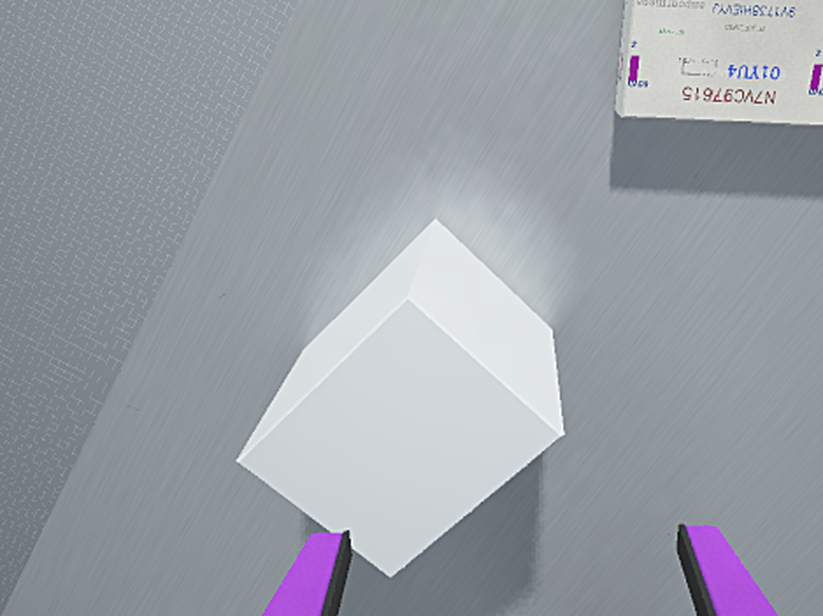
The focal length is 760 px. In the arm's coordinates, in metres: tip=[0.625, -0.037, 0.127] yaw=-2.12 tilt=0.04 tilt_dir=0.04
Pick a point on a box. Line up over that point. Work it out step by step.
Box: at (411, 404)
Spot straight below the gripper: (514, 250)
Offset right in the picture: about -0.033 m
Offset up in the picture: about -0.023 m
Picture right, in the arm's axes = (cos(yaw), sin(yaw)) = (cos(-2.12), sin(-2.12)) = (-0.522, -0.853)
Picture up, in the arm's axes = (-sin(yaw), cos(yaw)) = (0.853, -0.522)
Move = offset right * picture right + offset up * picture up = -0.033 * (-0.522, -0.853) + (-0.023) * (0.853, -0.522) = (-0.002, 0.040) m
New position = tip + move = (0.625, -0.037) + (-0.002, 0.040) = (0.623, 0.003) m
Length of the move = sqrt((-0.002)^2 + 0.040^2) = 0.040 m
Already lined up (within 0.02 m)? 0.040 >= 0.02, so no
